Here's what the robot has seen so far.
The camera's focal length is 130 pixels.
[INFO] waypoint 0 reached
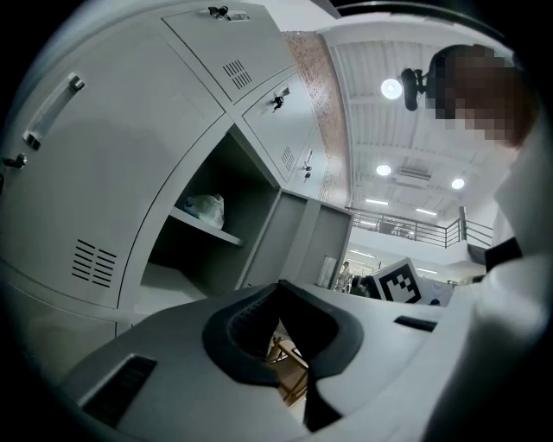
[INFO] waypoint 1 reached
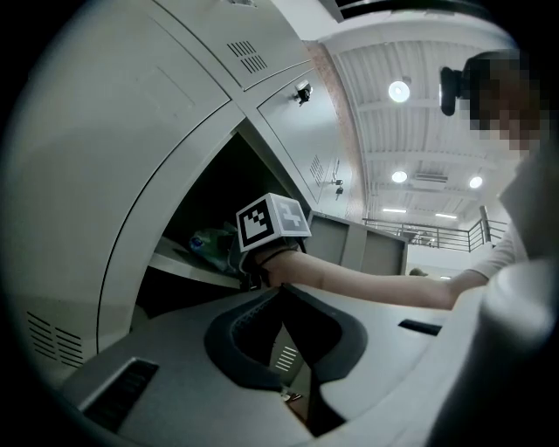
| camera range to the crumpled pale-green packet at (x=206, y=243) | 0.254 meters |
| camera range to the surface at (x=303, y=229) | 0.179 meters |
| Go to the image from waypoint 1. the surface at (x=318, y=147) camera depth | 0.325 meters |
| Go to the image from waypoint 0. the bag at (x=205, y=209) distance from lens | 0.341 meters |
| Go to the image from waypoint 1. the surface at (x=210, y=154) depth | 0.138 meters |
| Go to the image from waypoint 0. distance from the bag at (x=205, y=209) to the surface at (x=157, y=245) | 0.329 meters |
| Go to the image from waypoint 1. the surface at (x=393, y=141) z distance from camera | 2.935 meters |
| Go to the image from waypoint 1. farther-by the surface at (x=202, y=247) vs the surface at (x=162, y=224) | 0.150 meters |
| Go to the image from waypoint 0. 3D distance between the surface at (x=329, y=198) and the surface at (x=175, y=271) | 2.724 meters |
